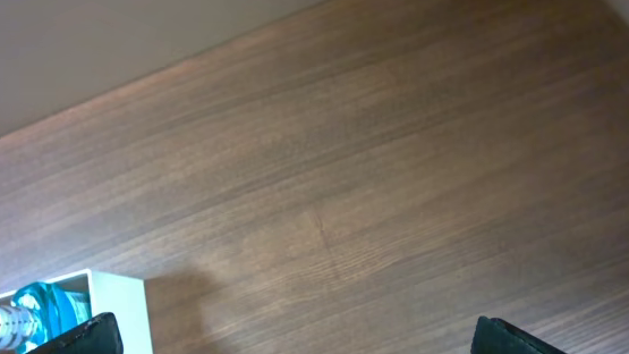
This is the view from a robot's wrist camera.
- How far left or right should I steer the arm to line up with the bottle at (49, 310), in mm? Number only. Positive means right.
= -220
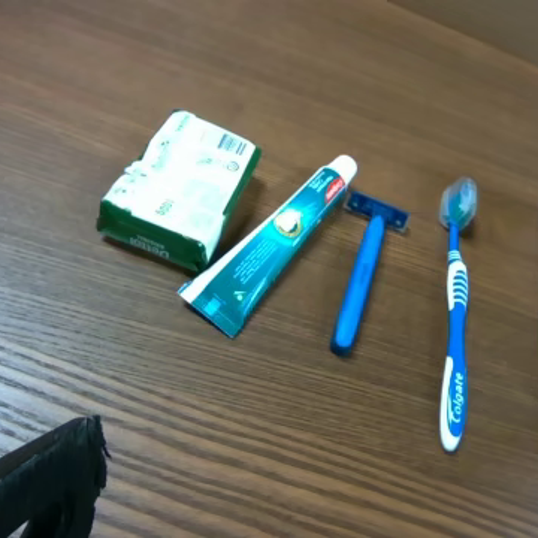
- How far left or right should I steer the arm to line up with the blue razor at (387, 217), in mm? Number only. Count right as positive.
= +30
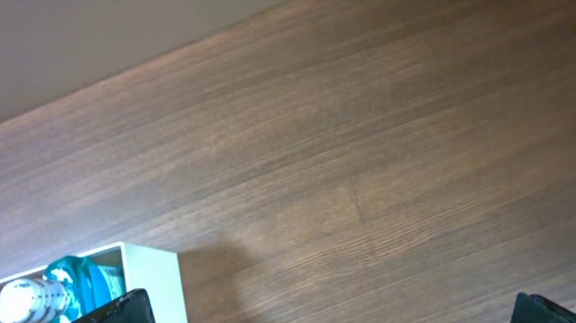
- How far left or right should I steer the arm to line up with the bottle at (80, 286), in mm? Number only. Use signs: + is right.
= -220
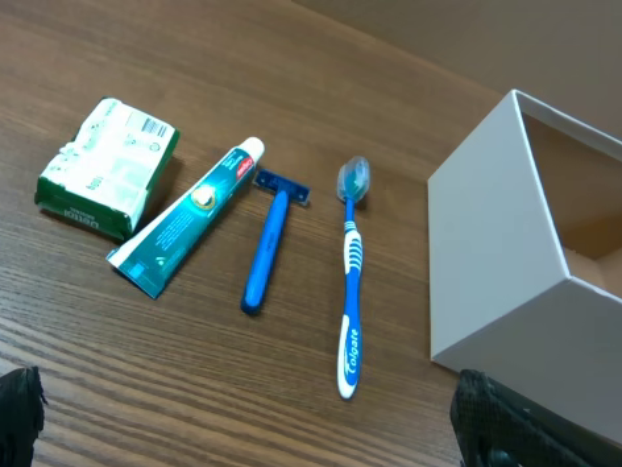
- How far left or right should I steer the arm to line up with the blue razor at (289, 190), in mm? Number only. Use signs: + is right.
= +28
